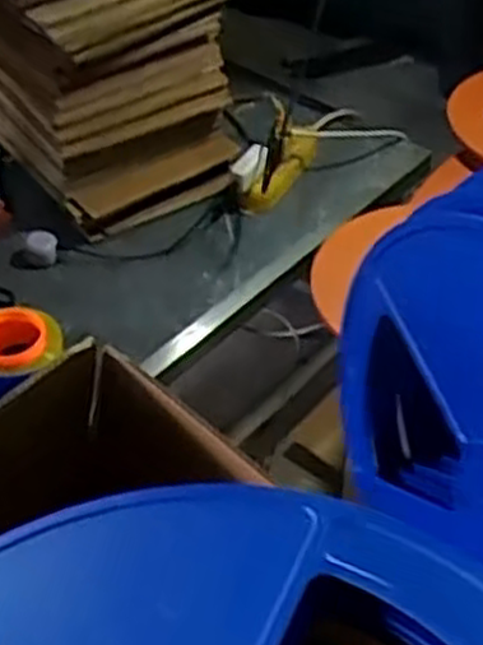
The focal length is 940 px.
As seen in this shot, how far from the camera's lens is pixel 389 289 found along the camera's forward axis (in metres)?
0.484

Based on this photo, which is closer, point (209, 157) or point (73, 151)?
point (73, 151)

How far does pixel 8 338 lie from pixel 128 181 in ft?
1.018

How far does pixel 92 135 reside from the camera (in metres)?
1.218

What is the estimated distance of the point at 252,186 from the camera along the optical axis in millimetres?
1278

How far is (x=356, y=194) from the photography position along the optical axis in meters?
1.362

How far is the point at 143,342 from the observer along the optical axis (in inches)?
48.00

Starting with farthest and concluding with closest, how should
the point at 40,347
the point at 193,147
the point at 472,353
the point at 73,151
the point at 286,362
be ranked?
the point at 286,362 > the point at 193,147 > the point at 73,151 > the point at 40,347 > the point at 472,353

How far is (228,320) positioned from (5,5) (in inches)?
18.17

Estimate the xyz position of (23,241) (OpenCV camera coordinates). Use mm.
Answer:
(-286, -106, 1230)

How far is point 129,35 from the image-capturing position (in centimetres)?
118.6

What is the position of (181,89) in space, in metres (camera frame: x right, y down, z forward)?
(-0.080, -0.311, 1.261)

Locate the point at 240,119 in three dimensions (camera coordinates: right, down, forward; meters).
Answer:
(-0.002, -0.315, 1.461)

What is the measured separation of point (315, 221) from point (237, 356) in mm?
504

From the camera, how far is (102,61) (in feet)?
3.883

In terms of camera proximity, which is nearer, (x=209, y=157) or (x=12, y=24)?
(x=12, y=24)

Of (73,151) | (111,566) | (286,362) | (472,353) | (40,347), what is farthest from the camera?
(286,362)

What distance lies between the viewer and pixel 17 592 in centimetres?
35.4

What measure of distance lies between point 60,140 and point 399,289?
0.808 meters

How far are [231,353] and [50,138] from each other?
2.330 feet

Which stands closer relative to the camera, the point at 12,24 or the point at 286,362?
the point at 12,24

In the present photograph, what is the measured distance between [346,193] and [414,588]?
1.074 metres

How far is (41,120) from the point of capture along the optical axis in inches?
47.90
